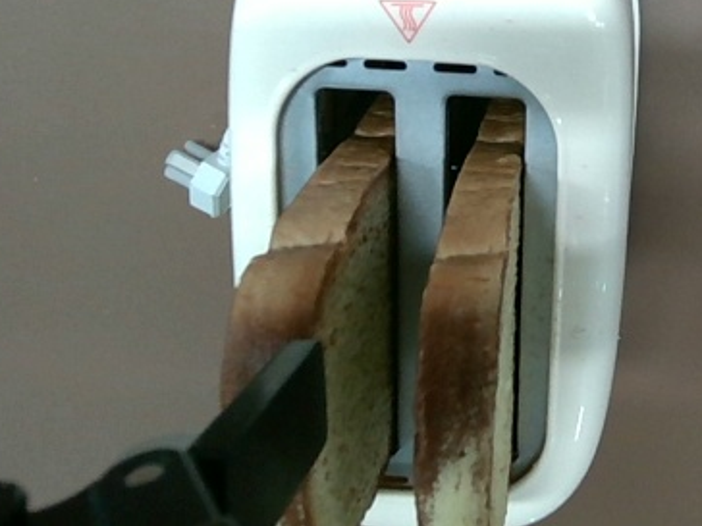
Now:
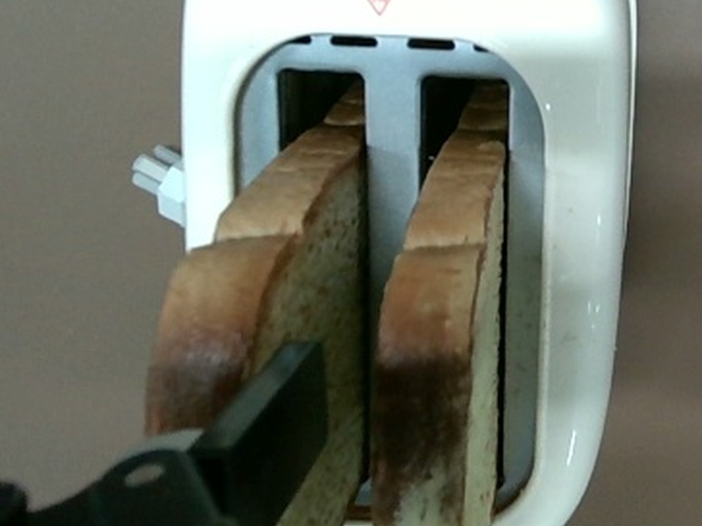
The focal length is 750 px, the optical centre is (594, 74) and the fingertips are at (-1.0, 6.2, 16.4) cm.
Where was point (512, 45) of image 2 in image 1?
[528, 69]
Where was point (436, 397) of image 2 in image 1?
[469, 387]
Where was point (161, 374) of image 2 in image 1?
[233, 367]
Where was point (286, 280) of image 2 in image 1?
[334, 284]
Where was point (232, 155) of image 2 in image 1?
[275, 165]
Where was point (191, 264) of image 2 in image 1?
[255, 272]
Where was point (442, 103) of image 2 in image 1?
[463, 117]
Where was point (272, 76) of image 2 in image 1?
[311, 94]
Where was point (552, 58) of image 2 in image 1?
[563, 80]
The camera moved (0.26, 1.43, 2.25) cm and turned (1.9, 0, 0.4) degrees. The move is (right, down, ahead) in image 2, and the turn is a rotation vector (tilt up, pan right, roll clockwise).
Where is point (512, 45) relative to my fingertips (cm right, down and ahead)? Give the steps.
In image 1: (528, 69)
Lens distortion: small
With the camera's turn undone = (528, 69) rotated by (-1.9, 0, -0.4) degrees = (528, 94)
Shift in y = 94 - 45 = 49 px
Pixels from centre = 94 - 74 = 20 px
Depth = (focal length × move down - pixels from centre × move ahead) / shift = (750 × 1.43 - 20 × 2.25) / 49 = (1072.5 - 45) / 49 = 1027.5 / 49 = 21.0 cm
Right of the camera = (x - centre x) × depth / focal length = (512 - 594) × 21.0 / 750 = -2.3 cm
Down from the camera = (y - centre y) × depth / focal length = (45 - 74) × 21.0 / 750 = -0.8 cm
From the fingertips = (right, down, depth) - fingertips = (-2.3, -0.8, 21.0) - (-1.0, 6.2, 16.4) = (-1.3, -7.0, 4.6) cm
Between the fingers? no
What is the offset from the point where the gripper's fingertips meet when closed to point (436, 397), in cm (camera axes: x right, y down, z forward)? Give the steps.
In image 1: (469, 387)
Lens distortion: small
With the camera's turn undone = (469, 387) rotated by (-1.9, 0, -0.4) degrees = (469, 418)
Shift in x = 469 - 436 = 33 px
Pixels from centre = 469 - 594 = -125 px
Depth = (focal length × move right - pixels from centre × move ahead) / shift = (750 × 0.26 - (-125) × 2.25) / 33 = (195 - (-281.25)) / 33 = 476.25 / 33 = 14.4 cm
Right of the camera = (x - centre x) × depth / focal length = (436 - 594) × 14.4 / 750 = -3.0 cm
Down from the camera = (y - centre y) × depth / focal length = (397 - 74) × 14.4 / 750 = 6.2 cm
From the fingertips = (right, down, depth) - fingertips = (-3.0, 6.2, 14.4) - (-1.0, 6.2, 16.4) = (-2.0, 0.0, -2.0) cm
Between the fingers? maybe
